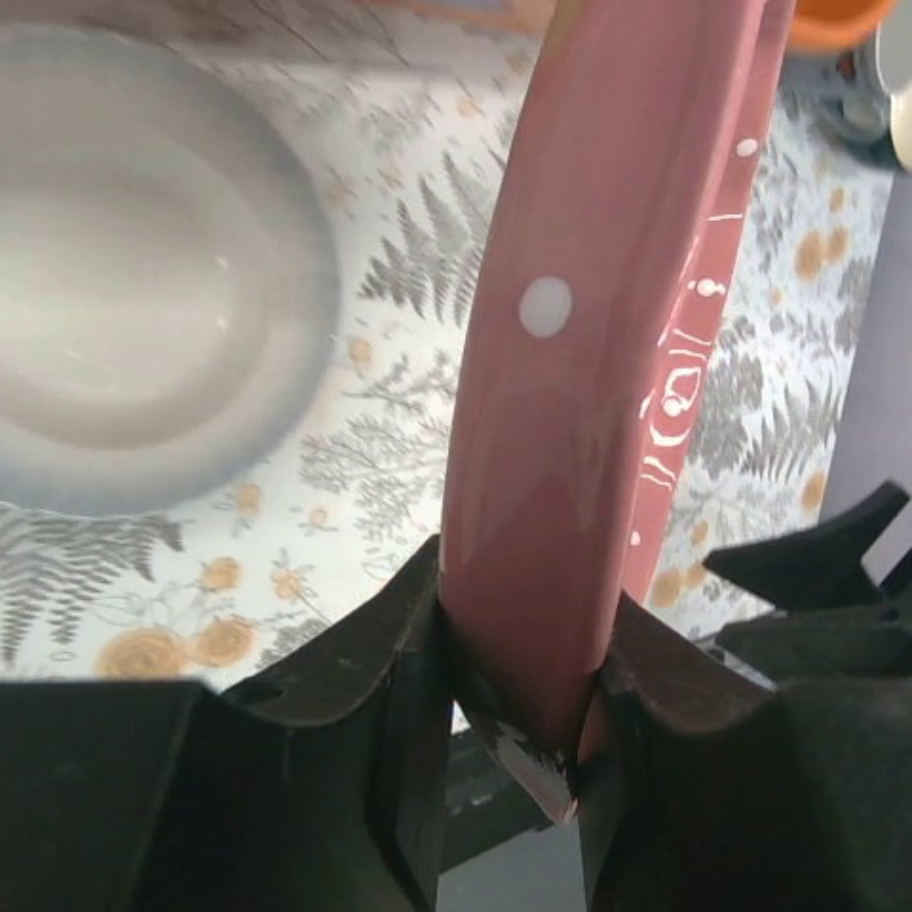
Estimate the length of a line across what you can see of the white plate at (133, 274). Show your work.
True span ≈ 17.9 cm
Opposite edges: (131, 42), (131, 512)
Span in the image = 512 - 42 = 470 px
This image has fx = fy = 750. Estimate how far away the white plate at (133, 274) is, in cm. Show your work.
Distance from the camera = focal length × true span / span in the image = 750 × 17.9 / 470 = 28.6 cm
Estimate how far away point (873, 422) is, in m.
0.752
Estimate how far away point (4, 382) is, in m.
0.282
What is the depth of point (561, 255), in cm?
8.3
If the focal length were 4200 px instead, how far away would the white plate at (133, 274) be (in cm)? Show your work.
Distance from the camera = focal length × true span / span in the image = 4200 × 17.9 / 470 = 160.0 cm
